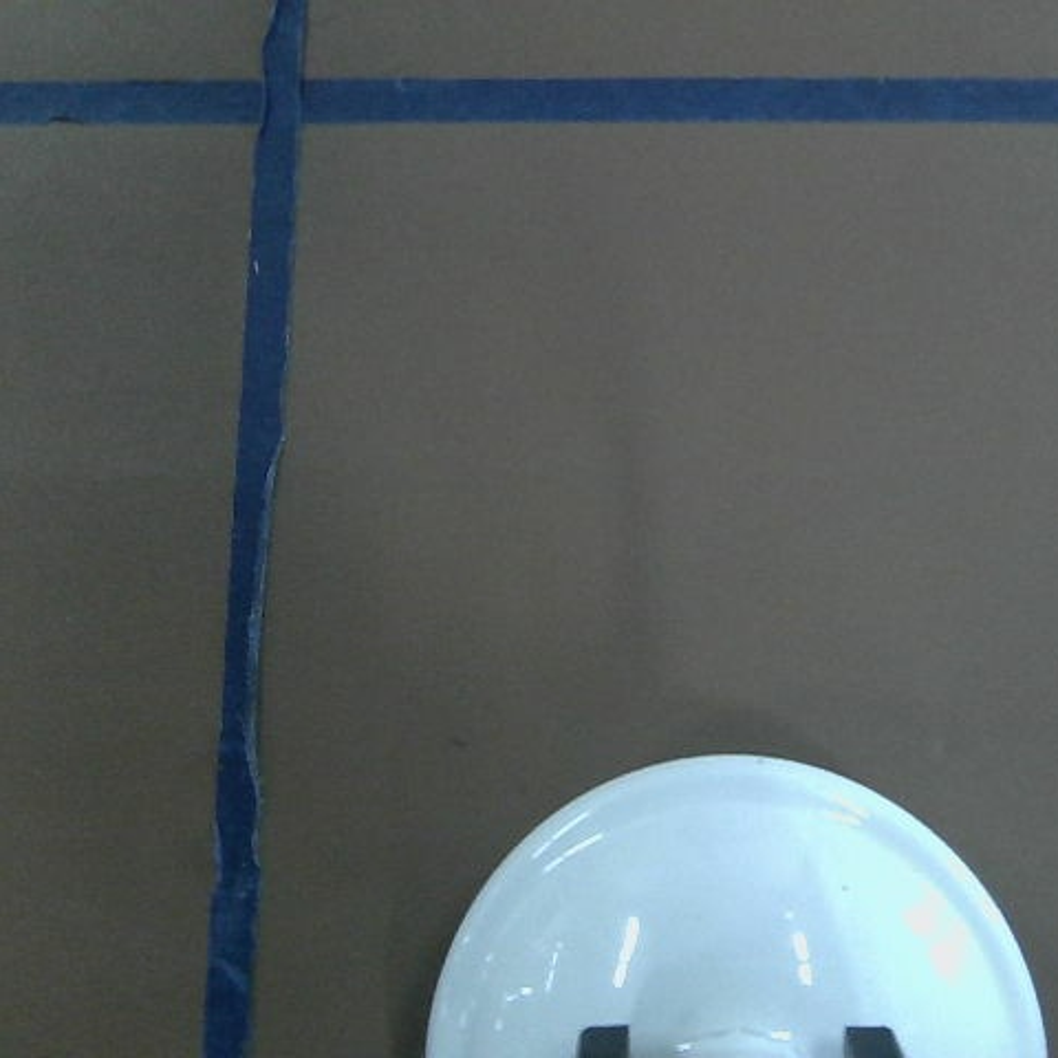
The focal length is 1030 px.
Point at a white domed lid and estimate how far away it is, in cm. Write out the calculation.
Position in the image: (721, 904)
Opposite edges: (472, 907), (995, 907)
Apparent size = 995 - 472 = 523 px
Real size ~ 9.7 cm
Depth = focal length * real size / apparent size = 1030 * 9.7 / 523 = 19.1 cm
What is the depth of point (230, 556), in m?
0.210
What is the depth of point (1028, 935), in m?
0.199
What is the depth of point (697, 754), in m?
0.203
